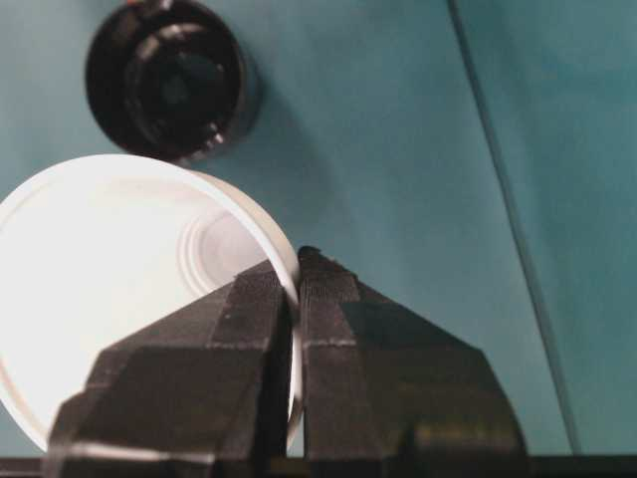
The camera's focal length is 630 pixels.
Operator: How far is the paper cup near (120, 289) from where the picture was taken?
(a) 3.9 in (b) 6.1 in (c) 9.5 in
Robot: (b)
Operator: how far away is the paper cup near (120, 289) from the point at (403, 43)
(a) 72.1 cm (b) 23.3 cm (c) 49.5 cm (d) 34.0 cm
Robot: (b)
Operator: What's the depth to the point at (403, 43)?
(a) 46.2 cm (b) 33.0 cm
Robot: (b)
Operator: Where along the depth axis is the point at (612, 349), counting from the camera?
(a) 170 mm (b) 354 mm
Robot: (b)
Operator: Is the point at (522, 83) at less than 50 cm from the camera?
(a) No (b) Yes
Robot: (b)
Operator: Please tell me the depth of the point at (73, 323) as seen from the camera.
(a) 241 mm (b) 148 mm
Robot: (b)
